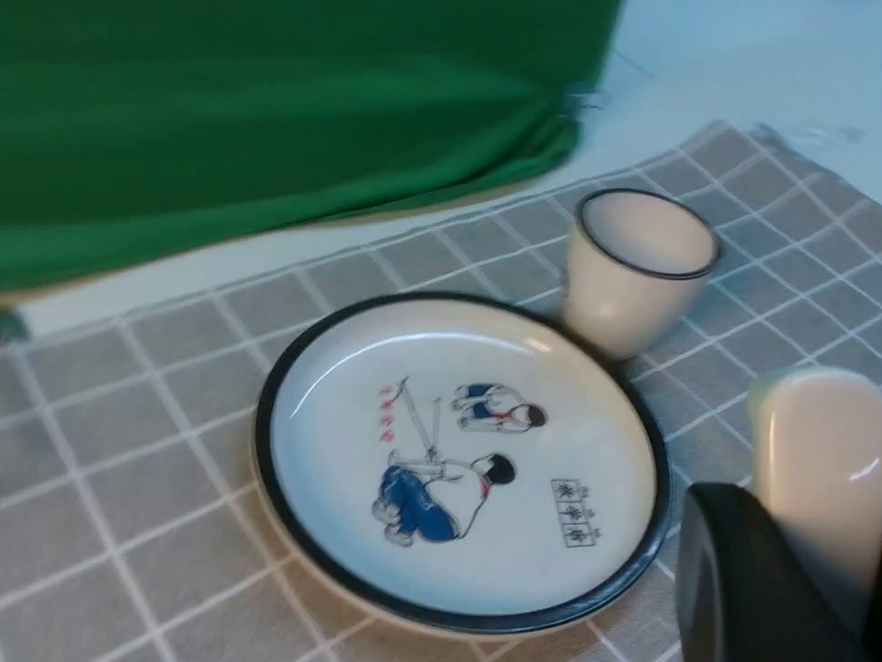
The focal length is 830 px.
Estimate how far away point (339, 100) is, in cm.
46.5
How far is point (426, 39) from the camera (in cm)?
47.6
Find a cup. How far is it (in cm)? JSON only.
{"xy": [634, 233], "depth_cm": 46.0}
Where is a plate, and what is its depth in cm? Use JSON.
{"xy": [462, 465], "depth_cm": 38.8}
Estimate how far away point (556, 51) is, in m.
0.553
